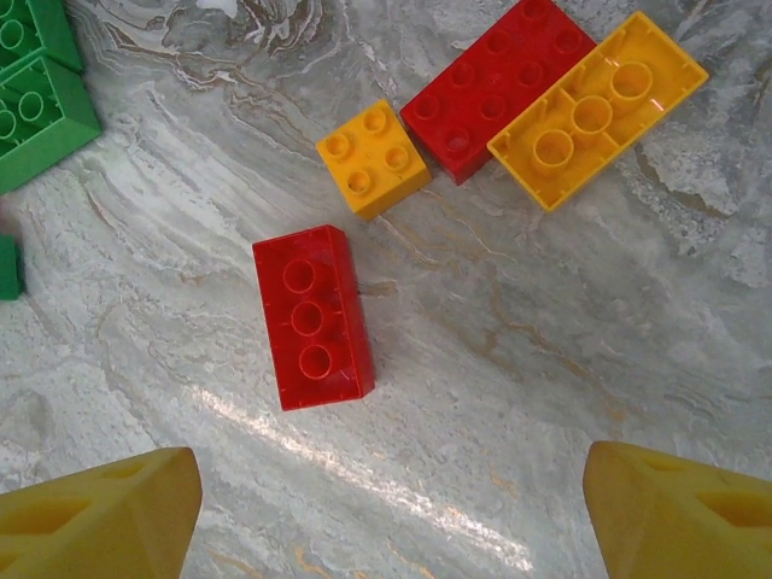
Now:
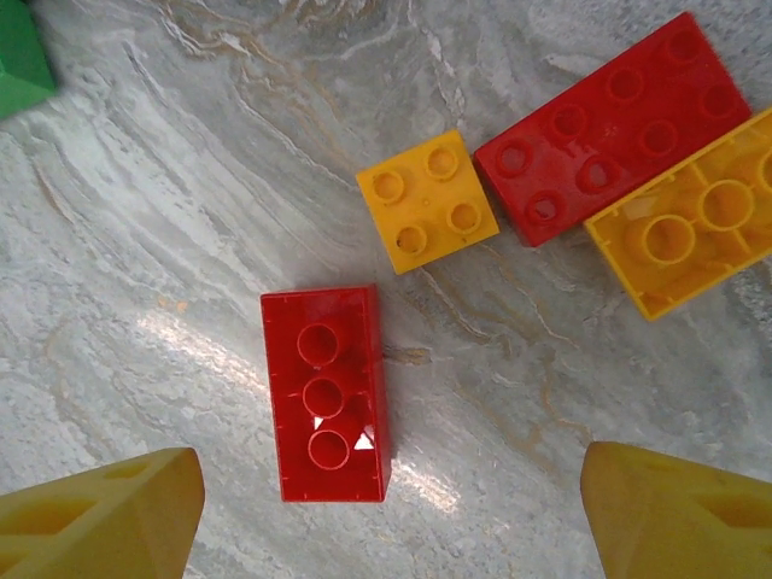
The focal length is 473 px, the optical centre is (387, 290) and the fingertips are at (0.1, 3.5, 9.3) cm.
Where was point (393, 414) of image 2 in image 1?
[372, 340]
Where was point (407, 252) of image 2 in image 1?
[357, 191]
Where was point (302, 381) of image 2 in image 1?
[290, 309]
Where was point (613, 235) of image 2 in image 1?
[510, 152]
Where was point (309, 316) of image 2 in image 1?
[290, 255]
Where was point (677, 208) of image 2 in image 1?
[556, 124]
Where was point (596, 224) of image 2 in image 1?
[495, 145]
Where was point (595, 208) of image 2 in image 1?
[493, 133]
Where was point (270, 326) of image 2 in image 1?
[261, 266]
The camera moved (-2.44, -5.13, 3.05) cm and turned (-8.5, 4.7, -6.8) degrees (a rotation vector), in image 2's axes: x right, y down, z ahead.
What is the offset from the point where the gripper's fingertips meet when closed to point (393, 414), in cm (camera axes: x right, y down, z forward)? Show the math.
Match in image 1: (372, 340)
Lens distortion: small
With the camera's turn undone = (372, 340) rotated by (8.5, -4.7, 6.8) degrees = (331, 265)
Disparity in y = 265 - 414 = -149 px
Pixels from centre = 265 - 290 = -25 px
Depth = (focal length × move down - pixels from centre × move ahead) / disparity = (473 × (-5.13) - (-25) × 3.05) / (-149) = (-2426.49 - (-76.25)) / (-149) = -2350.24 / (-149) = 15.8 cm
Right of the camera = (x - centre x) × depth / focal length = (393 - 387) × 15.8 / 473 = 0.2 cm
Down from the camera = (y - centre y) × depth / focal length = (414 - 290) × 15.8 / 473 = 4.1 cm
From the fingertips = (right, down, depth) - fingertips = (0.2, 4.1, 15.8) - (0.1, 3.5, 9.3) = (0.1, 0.6, 6.5) cm
Between the fingers? no
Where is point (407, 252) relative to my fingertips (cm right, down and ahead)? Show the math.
Match in image 1: (357, 191)
Lens distortion: small
With the camera's turn undone = (357, 191) rotated by (8.5, -4.7, 6.8) degrees = (332, 108)
Disparity in y = 108 - 252 = -144 px
Pixels from centre = 108 - 290 = -182 px
Depth = (focal length × move down - pixels from centre × move ahead) / disparity = (473 × (-5.13) - (-182) × 3.05) / (-144) = (-2426.49 - (-555.1)) / (-144) = -1871.39 / (-144) = 13.0 cm
Right of the camera = (x - centre x) × depth / focal length = (407 - 387) × 13.0 / 473 = 0.5 cm
Down from the camera = (y - centre y) × depth / focal length = (252 - 290) × 13.0 / 473 = -1.0 cm
From the fingertips = (right, down, depth) - fingertips = (0.5, -1.0, 13.0) - (0.1, 3.5, 9.3) = (0.4, -4.5, 3.7) cm
Between the fingers? no
